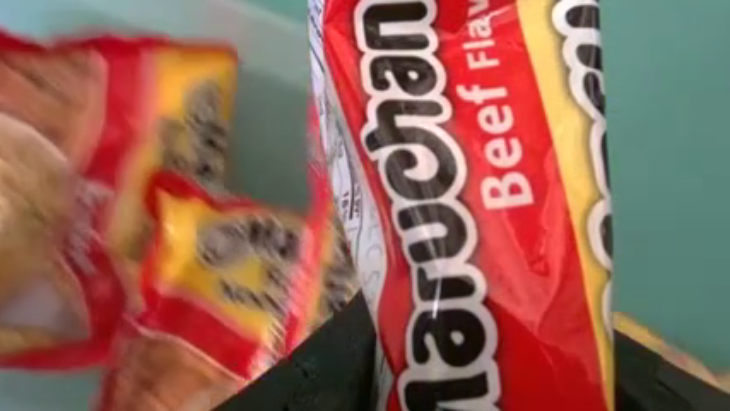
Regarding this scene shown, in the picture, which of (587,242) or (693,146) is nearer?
(587,242)

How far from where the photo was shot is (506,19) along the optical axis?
0.234 feet

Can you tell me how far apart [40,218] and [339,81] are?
176 mm

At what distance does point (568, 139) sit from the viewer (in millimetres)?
67

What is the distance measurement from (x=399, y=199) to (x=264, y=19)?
8.49 inches

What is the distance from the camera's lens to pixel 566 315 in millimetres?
64

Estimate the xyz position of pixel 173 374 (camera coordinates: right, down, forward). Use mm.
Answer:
(-72, 63, 213)

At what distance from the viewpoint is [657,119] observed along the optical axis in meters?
0.301

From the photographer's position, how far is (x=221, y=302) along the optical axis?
0.212m

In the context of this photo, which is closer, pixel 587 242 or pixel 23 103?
pixel 587 242

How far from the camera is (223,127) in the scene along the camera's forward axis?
9.00 inches

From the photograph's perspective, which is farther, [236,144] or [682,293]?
[682,293]

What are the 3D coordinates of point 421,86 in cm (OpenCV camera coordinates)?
(0.7, -1.5, 7.1)

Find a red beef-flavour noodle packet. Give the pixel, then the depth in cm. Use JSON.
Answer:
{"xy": [470, 192], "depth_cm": 6.7}

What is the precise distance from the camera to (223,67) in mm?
226

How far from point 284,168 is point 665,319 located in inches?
9.11

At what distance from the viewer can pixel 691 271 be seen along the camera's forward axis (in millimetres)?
308

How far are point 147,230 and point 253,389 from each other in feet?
0.546
